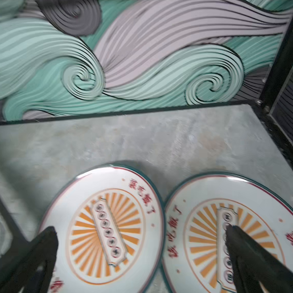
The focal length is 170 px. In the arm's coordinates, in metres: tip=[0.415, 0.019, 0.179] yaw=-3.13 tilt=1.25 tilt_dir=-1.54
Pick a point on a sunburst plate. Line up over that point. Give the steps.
Sunburst plate: pixel (102, 232)
Where the gripper would land: (149, 283)
Offset right in the image: about -0.069 m
Offset up in the image: about 0.061 m
Image right, in the arm's axes = (cos(yaw), sin(yaw)) = (cos(-3.13), sin(-3.13)) = (-1.000, -0.012)
Image up, in the arm's axes = (-sin(yaw), cos(yaw)) = (0.012, -1.000)
Move = offset right * image right + offset up * image up = -0.069 * (-1.000, -0.012) + 0.061 * (0.012, -1.000) = (0.070, -0.060) m
Goal = tip + move = (0.415, 0.019) + (0.070, -0.060) = (0.485, -0.041) m
Distance to move = sqrt(0.070^2 + (-0.060)^2) = 0.092 m
Lined up before the move (within 0.02 m)? 0.092 >= 0.02, so no
